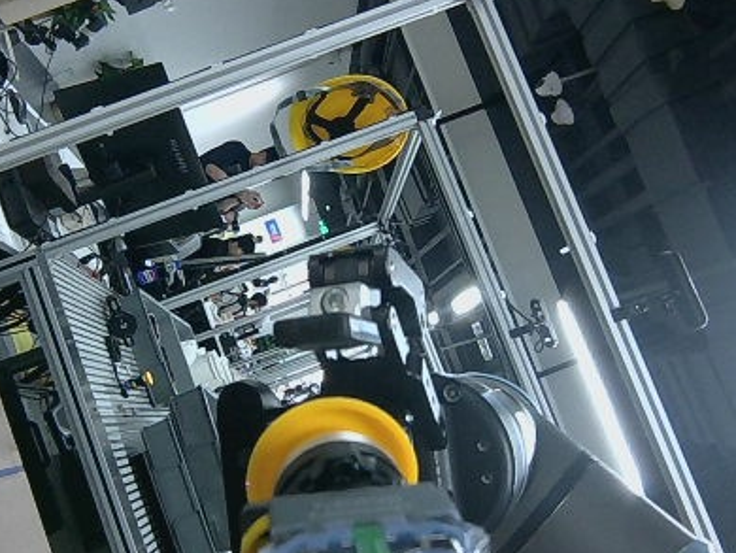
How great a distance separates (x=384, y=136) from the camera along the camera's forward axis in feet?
6.329

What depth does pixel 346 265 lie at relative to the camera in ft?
0.882

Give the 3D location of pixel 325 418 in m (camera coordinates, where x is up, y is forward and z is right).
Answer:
(-0.031, 0.189, -0.009)

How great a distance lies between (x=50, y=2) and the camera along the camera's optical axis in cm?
184.7

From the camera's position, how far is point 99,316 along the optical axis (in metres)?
2.211

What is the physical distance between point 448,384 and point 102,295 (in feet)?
7.161

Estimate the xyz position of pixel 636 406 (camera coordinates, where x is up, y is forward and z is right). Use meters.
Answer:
(-0.199, 1.356, 0.408)

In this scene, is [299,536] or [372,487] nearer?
[299,536]

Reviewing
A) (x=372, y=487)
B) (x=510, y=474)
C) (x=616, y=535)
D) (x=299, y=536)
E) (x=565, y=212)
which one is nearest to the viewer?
(x=299, y=536)

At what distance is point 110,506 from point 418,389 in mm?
1632

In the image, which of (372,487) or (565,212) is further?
(565,212)

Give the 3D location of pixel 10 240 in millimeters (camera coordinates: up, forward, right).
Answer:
(80, 1897, -792)

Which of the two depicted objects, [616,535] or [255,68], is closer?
[616,535]

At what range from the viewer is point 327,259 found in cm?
27.5

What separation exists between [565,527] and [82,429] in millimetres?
1540

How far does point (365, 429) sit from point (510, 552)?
0.281 meters

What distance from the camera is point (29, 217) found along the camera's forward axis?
77.92 inches

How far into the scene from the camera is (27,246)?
1967 mm

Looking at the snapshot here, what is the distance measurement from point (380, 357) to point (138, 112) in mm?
1148

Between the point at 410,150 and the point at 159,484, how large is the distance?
977 mm

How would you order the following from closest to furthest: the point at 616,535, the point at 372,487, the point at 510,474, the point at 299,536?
1. the point at 299,536
2. the point at 372,487
3. the point at 510,474
4. the point at 616,535

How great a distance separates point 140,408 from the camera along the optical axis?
2.227 meters

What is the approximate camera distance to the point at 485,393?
33.9cm
